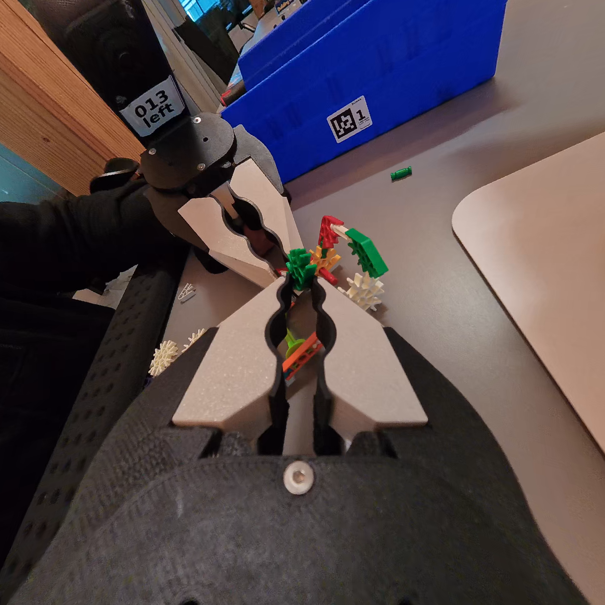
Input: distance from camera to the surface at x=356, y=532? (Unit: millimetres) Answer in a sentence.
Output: The estimated depth of the surface at x=356, y=532 from the camera is 43 millimeters.
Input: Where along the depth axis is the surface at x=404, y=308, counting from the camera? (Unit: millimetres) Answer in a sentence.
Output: The surface at x=404, y=308 lies at roughly 168 millimeters from the camera.
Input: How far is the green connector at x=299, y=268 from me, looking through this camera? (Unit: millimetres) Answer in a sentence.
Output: From where the picture was taken, the green connector at x=299, y=268 is about 139 millimeters away.
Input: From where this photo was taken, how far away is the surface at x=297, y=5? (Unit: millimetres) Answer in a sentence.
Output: The z-distance from the camera to the surface at x=297, y=5 is 1111 millimeters.
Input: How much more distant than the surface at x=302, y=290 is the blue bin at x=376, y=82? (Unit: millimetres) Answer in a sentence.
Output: Compared with the surface at x=302, y=290, the blue bin at x=376, y=82 is farther from the lens by 92 millimeters.
